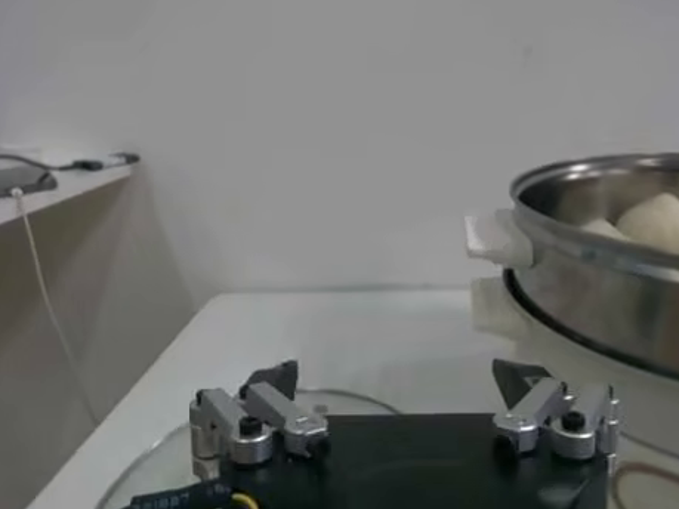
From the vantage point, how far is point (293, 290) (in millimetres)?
757

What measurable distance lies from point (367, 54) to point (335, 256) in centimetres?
28.5

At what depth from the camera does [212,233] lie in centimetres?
74.9

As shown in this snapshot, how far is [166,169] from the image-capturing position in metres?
0.727

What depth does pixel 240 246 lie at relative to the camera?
2.458ft

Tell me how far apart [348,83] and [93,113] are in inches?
14.66

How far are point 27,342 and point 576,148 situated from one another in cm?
92.5

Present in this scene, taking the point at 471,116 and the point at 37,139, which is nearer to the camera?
the point at 471,116

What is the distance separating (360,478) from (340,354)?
0.441m

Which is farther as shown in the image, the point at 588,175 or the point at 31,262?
the point at 31,262

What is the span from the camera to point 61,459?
950 millimetres

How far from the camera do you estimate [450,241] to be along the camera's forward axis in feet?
2.263

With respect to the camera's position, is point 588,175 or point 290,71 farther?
point 290,71

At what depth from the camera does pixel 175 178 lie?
2.394 feet

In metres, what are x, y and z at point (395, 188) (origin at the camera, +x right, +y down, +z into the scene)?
(0.079, -0.092, 0.677)

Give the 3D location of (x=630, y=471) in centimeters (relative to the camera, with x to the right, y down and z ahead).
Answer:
(18.1, 13.5, 28.8)

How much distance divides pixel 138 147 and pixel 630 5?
2.207 feet

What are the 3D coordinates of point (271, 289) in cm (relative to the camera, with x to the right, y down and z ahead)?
(-10.4, 5.4, 76.4)

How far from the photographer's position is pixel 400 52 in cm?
61.4

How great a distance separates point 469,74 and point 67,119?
573 millimetres

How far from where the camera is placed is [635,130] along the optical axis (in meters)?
0.593

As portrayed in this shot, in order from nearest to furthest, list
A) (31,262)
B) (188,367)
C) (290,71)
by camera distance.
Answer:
(188,367) → (290,71) → (31,262)

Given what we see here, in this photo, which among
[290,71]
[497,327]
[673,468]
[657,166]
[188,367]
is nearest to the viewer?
[673,468]
